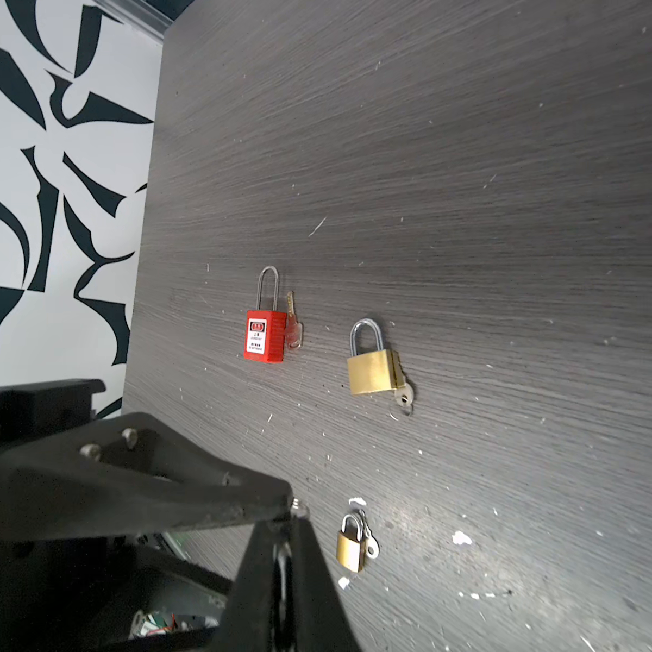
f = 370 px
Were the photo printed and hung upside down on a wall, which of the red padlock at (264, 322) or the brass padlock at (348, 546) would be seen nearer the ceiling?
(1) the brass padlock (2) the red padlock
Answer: (1)
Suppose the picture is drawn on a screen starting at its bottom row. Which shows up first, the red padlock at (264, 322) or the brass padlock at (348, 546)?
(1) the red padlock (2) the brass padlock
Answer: (2)
